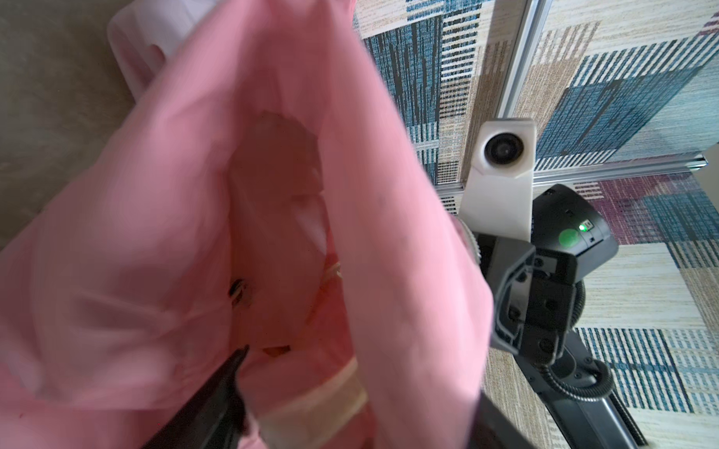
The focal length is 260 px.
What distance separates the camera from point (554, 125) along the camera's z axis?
2.260 ft

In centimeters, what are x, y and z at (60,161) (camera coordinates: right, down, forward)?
(-15.3, -3.0, 12.1)

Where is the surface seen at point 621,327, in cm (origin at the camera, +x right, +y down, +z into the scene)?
(65.9, 24.1, 71.6)

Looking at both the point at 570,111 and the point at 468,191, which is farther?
the point at 570,111

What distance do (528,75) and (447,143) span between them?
0.236m

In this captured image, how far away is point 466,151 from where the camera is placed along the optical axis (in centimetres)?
79.3

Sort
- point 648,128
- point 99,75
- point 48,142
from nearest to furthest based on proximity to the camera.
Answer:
point 48,142, point 99,75, point 648,128

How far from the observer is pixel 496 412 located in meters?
0.068

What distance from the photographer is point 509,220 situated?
0.190 m

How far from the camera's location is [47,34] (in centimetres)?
12.0

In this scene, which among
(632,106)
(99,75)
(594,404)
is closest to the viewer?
(99,75)

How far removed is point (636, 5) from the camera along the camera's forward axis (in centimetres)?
44.9

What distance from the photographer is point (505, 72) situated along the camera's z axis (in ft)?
1.713

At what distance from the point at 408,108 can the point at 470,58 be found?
6.34 inches

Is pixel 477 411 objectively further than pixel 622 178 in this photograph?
No

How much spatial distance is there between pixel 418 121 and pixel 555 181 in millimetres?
514

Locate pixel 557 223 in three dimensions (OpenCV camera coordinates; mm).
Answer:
(169, -2, 237)

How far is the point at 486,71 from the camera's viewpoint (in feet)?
1.838

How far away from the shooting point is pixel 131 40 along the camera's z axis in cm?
13.2

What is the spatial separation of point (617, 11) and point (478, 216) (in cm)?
53.9

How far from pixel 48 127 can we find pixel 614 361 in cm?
103.2

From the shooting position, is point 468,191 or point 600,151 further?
point 600,151
